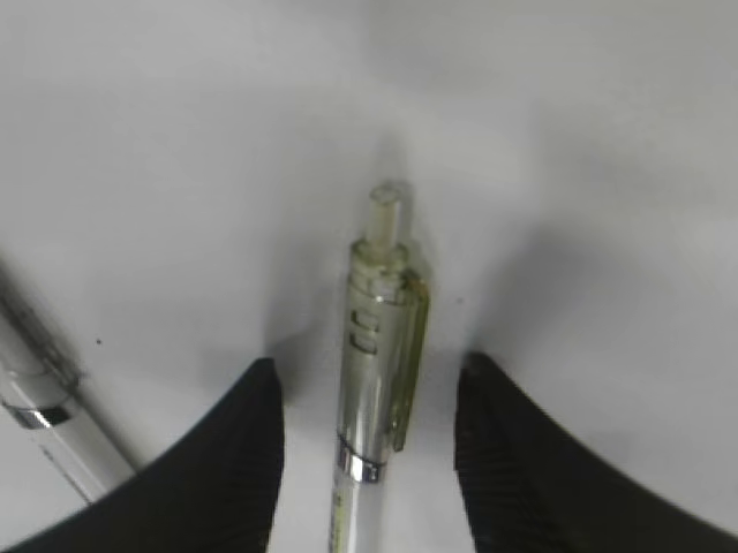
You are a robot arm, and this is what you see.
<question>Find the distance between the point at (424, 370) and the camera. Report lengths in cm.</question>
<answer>11.9 centimeters</answer>
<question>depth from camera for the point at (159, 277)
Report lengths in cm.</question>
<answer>11.5 centimeters</answer>
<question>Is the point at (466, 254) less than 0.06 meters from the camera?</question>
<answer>no</answer>
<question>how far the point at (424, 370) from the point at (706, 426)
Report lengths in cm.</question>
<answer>6.0 centimeters</answer>
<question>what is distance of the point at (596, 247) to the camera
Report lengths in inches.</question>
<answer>4.1 inches</answer>
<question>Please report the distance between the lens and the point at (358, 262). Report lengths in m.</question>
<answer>0.102 meters</answer>
